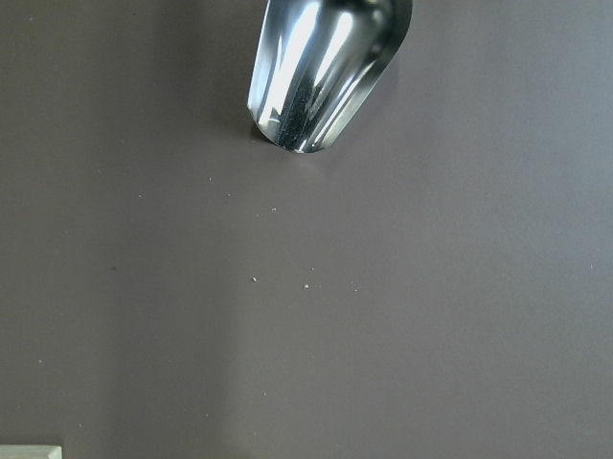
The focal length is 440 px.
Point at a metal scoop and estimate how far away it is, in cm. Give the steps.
Pixel: (322, 66)
Opposite edges: (256, 57), (377, 81)
Size in pixels = √((377 − 256)² + (81 − 57)²) = 123 px
Real size ≈ 8.6 cm
Depth = focal length × real size ÷ size in pixels = 440 × 8.6 ÷ 123 = 30.8 cm
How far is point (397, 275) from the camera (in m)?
0.338
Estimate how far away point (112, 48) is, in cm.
33.4
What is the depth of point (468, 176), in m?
0.340
